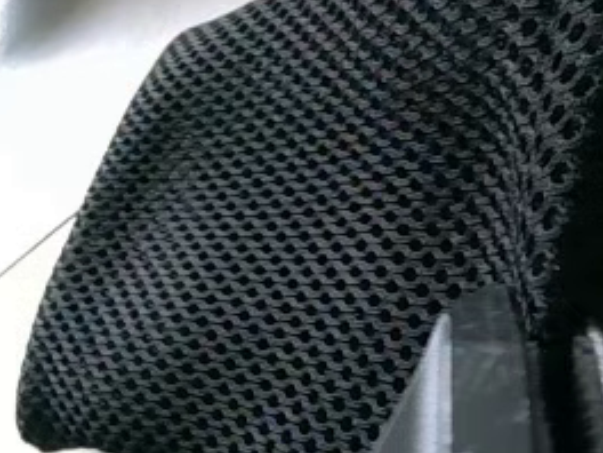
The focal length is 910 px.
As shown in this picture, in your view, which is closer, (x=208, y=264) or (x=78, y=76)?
(x=208, y=264)

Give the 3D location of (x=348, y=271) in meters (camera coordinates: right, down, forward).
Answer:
(0.007, 0.007, 0.132)

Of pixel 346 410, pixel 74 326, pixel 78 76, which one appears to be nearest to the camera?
pixel 346 410

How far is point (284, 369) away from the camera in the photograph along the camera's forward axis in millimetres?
137

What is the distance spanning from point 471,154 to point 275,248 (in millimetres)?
41

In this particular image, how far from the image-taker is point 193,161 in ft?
0.567

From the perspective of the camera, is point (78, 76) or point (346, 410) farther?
point (78, 76)

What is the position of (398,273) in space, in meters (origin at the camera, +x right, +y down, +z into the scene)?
(0.014, 0.006, 0.124)

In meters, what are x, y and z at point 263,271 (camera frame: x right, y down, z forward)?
(-0.006, 0.007, 0.149)

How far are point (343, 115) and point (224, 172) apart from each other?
3.0 cm

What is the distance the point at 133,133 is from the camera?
0.627ft

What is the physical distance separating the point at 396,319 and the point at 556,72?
4.2cm

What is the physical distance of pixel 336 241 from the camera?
5.36 inches

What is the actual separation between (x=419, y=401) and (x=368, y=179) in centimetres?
6.8

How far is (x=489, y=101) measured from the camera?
0.114 m

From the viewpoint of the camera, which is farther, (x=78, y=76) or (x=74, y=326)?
(x=78, y=76)

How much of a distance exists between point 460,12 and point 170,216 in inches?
2.83

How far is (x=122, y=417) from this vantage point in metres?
0.164

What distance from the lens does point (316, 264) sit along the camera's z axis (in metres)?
0.138

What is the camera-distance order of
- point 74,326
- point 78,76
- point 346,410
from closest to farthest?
1. point 346,410
2. point 74,326
3. point 78,76

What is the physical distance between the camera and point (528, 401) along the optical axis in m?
0.067

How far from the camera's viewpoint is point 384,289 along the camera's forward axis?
126 millimetres
